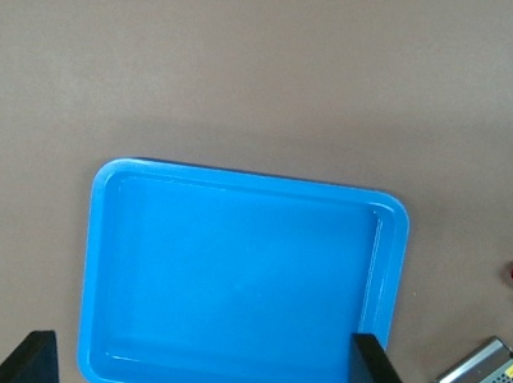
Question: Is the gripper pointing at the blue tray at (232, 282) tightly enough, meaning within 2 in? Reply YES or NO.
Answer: NO.

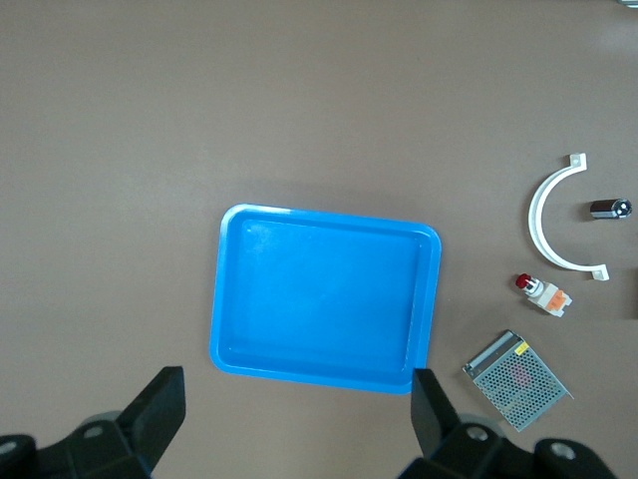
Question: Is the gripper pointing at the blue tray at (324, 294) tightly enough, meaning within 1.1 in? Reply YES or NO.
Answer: NO.

